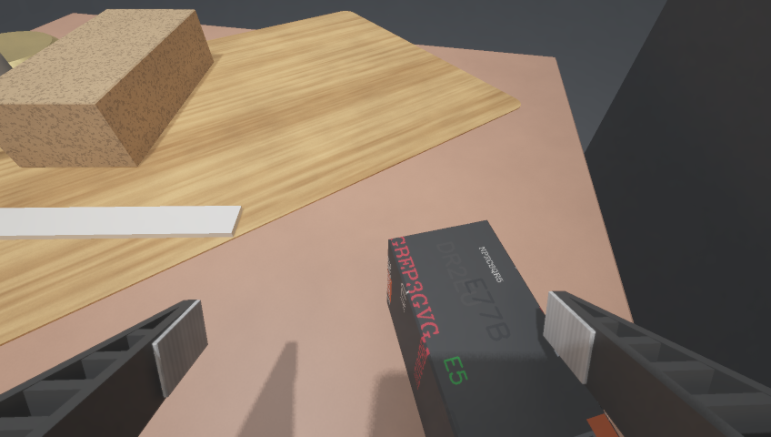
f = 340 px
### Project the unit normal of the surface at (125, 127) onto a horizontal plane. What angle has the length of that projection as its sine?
90°

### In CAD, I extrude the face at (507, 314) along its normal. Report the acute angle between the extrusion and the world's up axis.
0°

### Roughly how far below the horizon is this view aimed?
48°

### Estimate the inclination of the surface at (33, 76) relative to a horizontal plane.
0°

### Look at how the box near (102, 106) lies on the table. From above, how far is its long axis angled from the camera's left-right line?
89°

